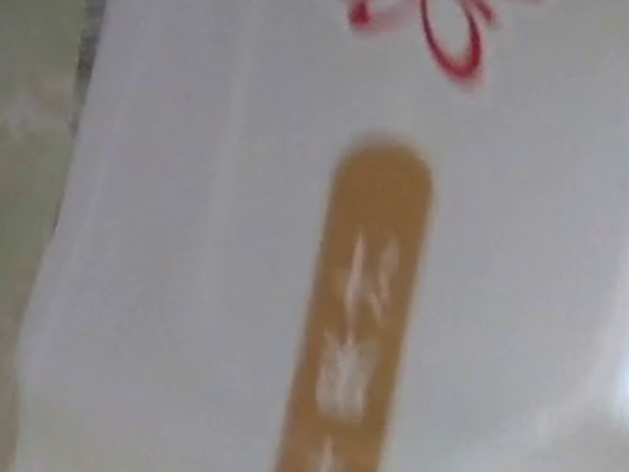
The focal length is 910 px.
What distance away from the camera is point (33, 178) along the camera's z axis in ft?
0.802

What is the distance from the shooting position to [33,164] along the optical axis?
246 millimetres

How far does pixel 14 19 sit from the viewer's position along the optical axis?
26.1cm

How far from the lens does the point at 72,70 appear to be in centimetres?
26.2
